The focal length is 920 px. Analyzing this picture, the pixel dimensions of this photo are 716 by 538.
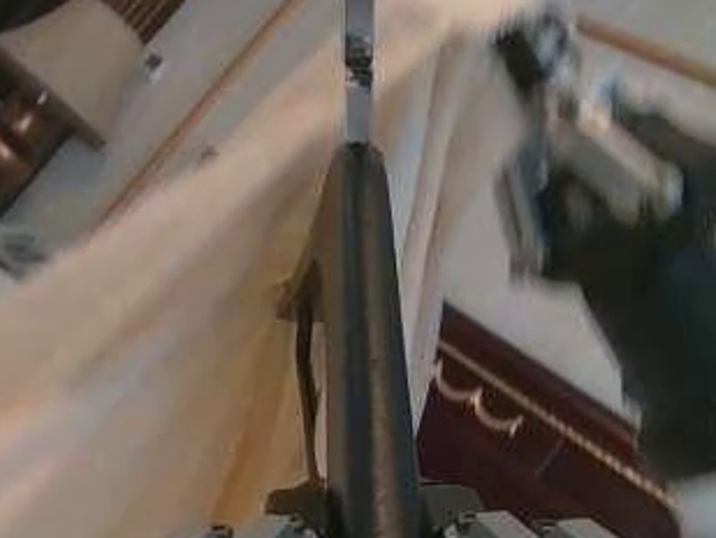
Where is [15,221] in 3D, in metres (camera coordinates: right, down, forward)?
(-1.043, -0.143, 2.738)

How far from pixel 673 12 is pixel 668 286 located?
2.154 meters

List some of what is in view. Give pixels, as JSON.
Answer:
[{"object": "bar", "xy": [367, 379]}, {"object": "cream fabric", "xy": [33, 446]}]

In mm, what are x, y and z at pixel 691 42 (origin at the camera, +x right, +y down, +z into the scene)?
(781, -529, 2190)

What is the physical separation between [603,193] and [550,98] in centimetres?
3.7

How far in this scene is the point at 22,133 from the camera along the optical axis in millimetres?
2548

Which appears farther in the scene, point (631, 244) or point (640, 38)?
point (640, 38)

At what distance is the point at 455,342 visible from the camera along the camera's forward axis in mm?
2015

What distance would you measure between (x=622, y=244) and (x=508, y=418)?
1651mm

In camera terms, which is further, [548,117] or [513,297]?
[513,297]

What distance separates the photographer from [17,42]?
2476mm

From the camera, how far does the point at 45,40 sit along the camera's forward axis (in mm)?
2469

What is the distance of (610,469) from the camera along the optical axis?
178.5 centimetres

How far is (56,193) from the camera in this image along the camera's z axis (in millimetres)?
2727

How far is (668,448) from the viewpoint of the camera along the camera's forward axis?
296 millimetres

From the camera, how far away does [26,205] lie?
2749 millimetres

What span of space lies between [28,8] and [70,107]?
1.408 m

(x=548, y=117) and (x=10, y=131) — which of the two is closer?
(x=548, y=117)
